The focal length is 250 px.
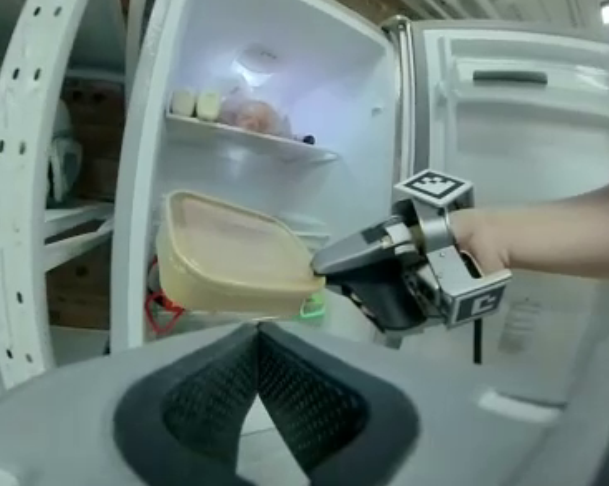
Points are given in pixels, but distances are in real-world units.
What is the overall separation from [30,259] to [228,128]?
39.7 cm

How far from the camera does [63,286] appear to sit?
0.616 m

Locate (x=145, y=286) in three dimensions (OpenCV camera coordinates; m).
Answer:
(-0.205, 0.063, 0.287)

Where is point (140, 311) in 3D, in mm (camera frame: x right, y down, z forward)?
(-211, 97, 284)

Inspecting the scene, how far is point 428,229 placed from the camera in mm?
227

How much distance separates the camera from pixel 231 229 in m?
0.248

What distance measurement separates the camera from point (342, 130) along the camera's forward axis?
578 millimetres

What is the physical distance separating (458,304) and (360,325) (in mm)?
361

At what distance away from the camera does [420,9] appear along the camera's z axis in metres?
1.236

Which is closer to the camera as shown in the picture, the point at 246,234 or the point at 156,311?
the point at 246,234

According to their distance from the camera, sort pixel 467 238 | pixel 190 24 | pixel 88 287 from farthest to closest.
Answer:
pixel 88 287, pixel 190 24, pixel 467 238

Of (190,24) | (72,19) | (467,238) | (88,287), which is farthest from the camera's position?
(88,287)

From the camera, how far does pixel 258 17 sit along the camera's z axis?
0.352 m

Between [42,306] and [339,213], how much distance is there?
0.568 m

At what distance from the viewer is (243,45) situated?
43.8 centimetres

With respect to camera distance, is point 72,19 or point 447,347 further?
point 447,347

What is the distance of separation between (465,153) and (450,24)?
0.862 feet

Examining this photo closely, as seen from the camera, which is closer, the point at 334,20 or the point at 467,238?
the point at 467,238

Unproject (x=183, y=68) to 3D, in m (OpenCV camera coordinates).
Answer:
(-0.304, -0.452, 0.502)

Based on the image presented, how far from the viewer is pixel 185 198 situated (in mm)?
221

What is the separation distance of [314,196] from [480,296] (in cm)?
52.1

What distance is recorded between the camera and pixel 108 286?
2.267ft

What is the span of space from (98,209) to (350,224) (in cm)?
60.9
